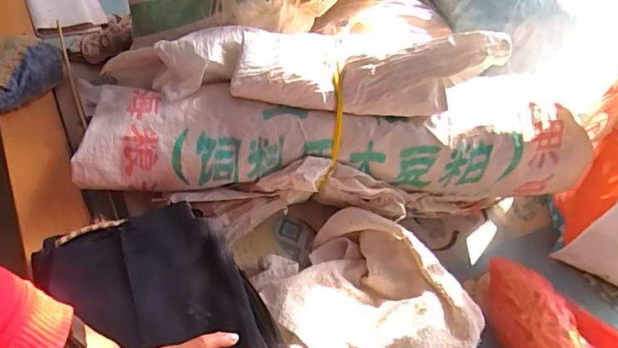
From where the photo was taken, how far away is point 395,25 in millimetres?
874

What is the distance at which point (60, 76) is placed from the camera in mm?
796

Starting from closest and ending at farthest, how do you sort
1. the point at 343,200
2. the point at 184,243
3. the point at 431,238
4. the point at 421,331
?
the point at 184,243 < the point at 421,331 < the point at 343,200 < the point at 431,238

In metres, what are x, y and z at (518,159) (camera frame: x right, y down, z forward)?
(0.270, -0.021, 0.703)

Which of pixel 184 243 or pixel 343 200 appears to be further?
pixel 343 200

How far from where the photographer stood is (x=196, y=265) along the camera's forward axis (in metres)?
0.573

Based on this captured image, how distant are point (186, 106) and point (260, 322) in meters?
0.292

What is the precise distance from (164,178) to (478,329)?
0.440 m

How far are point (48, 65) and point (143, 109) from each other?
0.995ft

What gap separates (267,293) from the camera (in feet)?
2.103

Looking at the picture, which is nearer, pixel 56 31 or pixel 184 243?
pixel 184 243

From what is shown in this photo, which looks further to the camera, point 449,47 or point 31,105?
point 31,105

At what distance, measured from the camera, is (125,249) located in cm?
55.3

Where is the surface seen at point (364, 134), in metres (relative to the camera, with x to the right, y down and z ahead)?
(0.067, -0.053, 0.656)

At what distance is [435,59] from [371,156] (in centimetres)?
14.4

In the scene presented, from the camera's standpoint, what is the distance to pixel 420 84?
0.626 meters

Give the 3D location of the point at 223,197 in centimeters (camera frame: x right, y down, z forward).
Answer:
(-12.5, 3.2, 67.1)

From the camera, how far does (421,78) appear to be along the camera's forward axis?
2.050 ft

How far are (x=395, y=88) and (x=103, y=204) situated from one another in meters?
0.437

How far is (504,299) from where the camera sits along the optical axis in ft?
2.332

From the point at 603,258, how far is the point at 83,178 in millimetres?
742

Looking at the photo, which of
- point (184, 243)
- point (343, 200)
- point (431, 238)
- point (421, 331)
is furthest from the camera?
point (431, 238)

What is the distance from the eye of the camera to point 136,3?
700 millimetres
